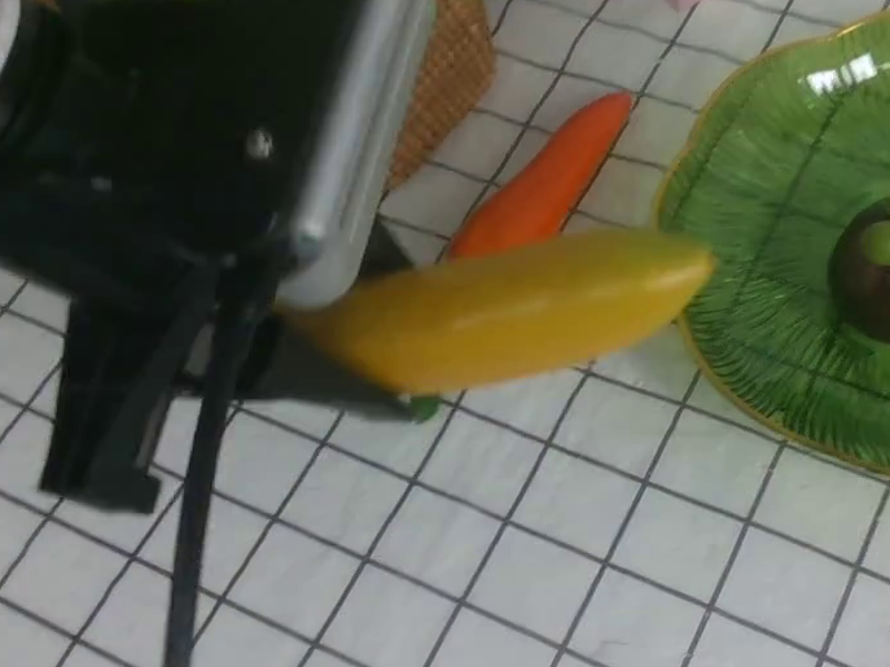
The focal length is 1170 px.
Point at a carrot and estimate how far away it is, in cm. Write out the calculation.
Pixel: (524, 214)
Endpoints: (529, 165), (573, 209)
Size in the image = sqrt((573 - 529)^2 + (209 - 165)^2) = 62 px
True size: about 3.0 cm
Depth = focal length * true size / size in the image = 1170 * 3.0 / 62 = 56.6 cm
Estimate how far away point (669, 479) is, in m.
0.51
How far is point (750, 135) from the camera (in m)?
0.57
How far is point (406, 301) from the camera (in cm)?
32.8
